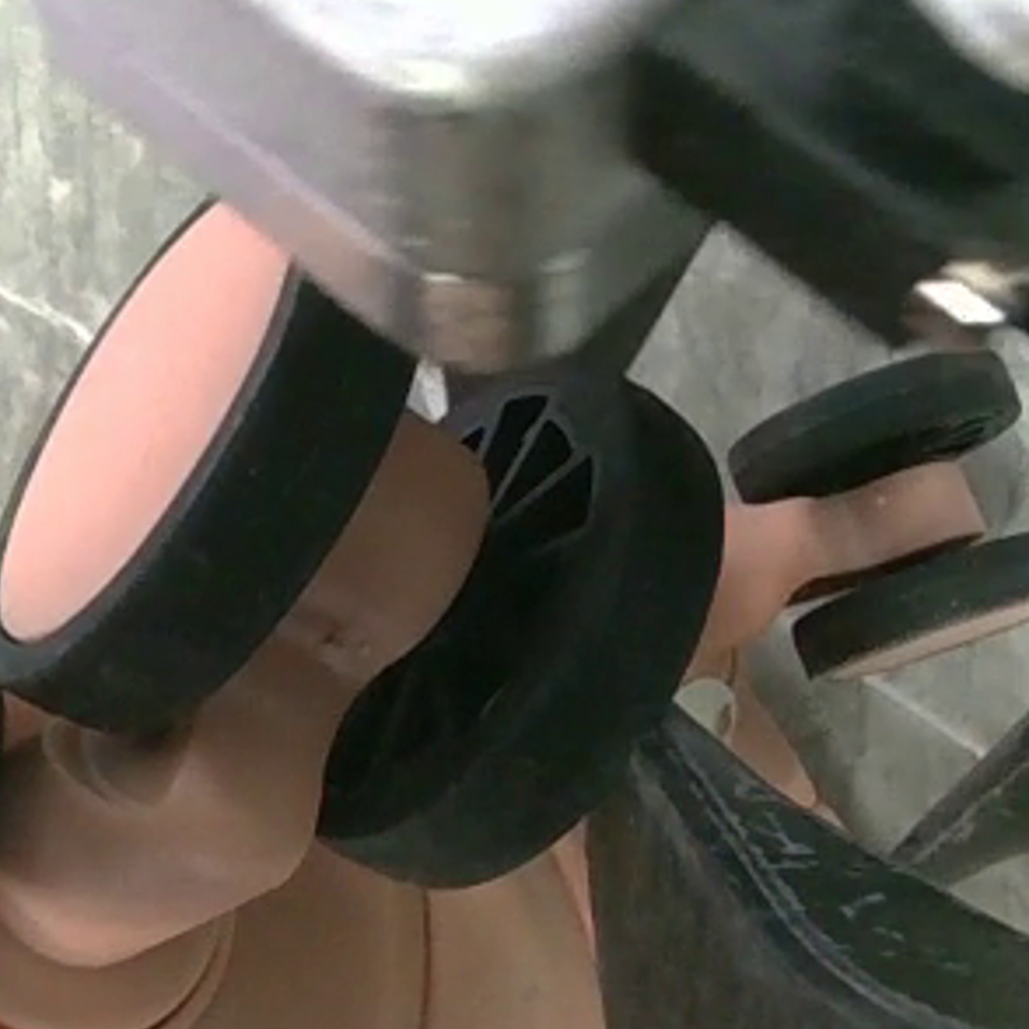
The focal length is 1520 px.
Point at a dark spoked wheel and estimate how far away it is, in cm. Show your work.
Pixel: (481, 736)
Endpoints: (447, 888), (625, 383)
Size in the image = sqrt((625 - 447)^2 + (888 - 383)^2) = 535 px
Physical size: about 4.9 cm
Depth = focal length * physical size / size in the image = 1520 * 4.9 / 535 = 13.9 cm
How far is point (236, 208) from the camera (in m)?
0.08
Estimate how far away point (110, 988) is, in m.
0.15
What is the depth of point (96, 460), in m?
0.14
